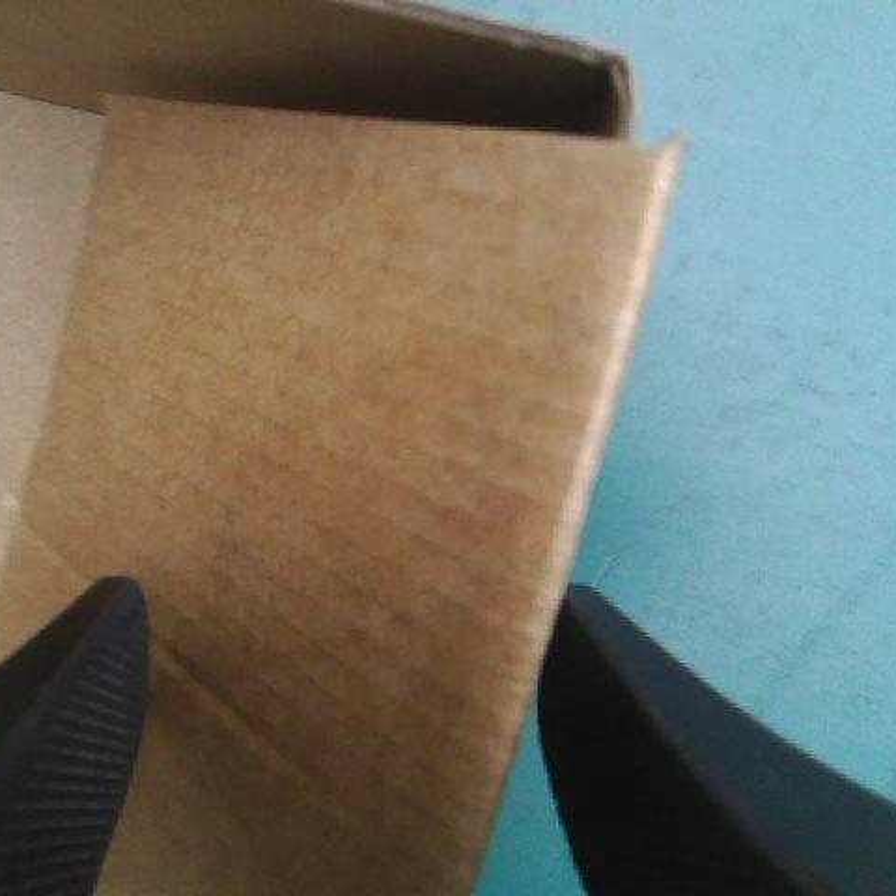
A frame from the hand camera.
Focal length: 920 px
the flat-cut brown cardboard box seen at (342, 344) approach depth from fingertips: 0.005 metres
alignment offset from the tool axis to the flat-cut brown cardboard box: left by 0.000 metres and up by 0.040 metres
